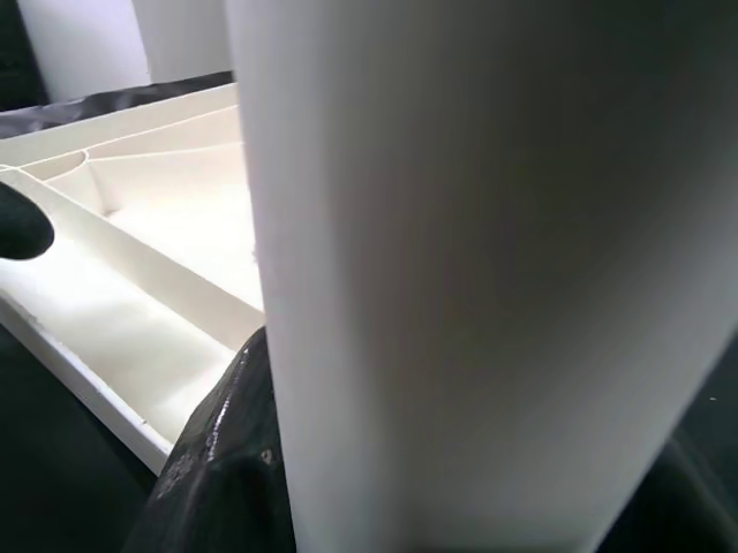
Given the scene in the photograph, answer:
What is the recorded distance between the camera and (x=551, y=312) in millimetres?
51

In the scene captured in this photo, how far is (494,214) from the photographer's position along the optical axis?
0.05 m

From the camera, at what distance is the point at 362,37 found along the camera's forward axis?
43 mm

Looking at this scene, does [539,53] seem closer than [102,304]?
Yes

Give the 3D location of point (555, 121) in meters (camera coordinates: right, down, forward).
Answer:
(0.017, -0.013, 0.042)

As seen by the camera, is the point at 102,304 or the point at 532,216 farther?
the point at 102,304

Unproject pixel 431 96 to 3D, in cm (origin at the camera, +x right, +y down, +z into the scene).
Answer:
(0.6, -1.6, 4.3)

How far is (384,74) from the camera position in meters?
0.04

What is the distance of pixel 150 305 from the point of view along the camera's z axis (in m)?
0.20

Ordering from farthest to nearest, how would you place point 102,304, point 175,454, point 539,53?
point 102,304 → point 175,454 → point 539,53

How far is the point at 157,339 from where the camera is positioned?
0.19m

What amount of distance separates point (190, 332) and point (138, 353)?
0.02 metres

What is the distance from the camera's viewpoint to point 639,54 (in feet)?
0.13

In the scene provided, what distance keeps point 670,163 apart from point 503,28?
2.1cm

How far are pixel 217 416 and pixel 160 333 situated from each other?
0.14 metres

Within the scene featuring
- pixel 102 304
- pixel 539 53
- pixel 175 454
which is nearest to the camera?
pixel 539 53

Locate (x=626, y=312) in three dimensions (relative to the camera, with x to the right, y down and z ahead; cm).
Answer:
(3.0, 0.5, 5.3)

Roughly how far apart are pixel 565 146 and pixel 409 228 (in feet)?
0.05

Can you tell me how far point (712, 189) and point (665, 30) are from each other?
1.8cm

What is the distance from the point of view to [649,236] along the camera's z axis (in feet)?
0.16

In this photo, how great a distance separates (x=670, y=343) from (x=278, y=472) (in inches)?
2.08

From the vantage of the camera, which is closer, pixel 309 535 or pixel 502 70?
pixel 502 70

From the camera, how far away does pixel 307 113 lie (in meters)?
0.05
